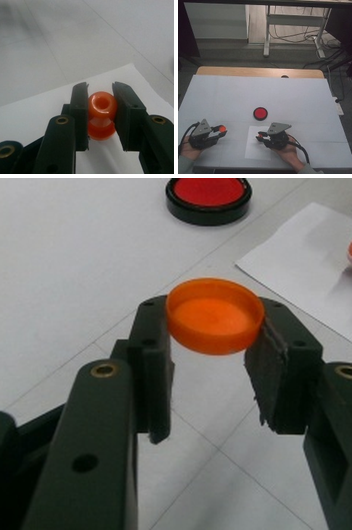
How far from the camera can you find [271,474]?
141mm

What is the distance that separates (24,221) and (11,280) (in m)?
0.067

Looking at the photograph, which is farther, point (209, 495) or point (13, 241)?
point (13, 241)

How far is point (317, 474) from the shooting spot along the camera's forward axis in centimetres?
7.5

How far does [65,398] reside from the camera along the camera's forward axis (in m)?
0.166

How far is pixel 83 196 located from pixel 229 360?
20.0 centimetres

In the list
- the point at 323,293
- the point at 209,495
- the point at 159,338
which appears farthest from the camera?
the point at 323,293

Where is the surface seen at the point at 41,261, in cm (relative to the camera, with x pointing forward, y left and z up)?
(22.7, 9.4, 6.5)

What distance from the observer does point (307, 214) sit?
0.252 metres

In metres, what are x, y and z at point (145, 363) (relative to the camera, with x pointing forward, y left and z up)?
(0.077, 0.007, -0.002)

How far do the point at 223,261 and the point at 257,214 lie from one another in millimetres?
65

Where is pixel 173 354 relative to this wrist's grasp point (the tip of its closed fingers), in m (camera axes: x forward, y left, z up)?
(0.070, 0.010, -0.005)

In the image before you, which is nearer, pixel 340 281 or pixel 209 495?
pixel 209 495

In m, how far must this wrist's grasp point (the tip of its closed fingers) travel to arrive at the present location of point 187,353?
0.072

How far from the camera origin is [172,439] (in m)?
0.152

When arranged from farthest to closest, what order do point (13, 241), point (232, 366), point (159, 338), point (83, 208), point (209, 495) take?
1. point (83, 208)
2. point (13, 241)
3. point (232, 366)
4. point (209, 495)
5. point (159, 338)

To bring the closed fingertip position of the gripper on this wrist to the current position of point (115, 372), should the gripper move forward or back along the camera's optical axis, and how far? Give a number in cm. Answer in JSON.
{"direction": "back", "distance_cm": 3.3}

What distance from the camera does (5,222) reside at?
253 mm

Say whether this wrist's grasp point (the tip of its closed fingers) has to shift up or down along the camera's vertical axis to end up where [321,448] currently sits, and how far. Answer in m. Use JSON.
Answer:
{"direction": "down", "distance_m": 0.027}

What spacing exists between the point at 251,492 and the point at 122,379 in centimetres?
9.6

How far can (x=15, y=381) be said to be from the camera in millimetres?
172

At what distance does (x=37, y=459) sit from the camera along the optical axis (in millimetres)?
66

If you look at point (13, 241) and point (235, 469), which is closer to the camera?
point (235, 469)

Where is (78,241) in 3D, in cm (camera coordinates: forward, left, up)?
(23.8, 7.2, 8.3)

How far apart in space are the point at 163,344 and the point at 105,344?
0.362 ft

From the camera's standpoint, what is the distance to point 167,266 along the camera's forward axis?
22.0cm

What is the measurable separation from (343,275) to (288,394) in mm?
167
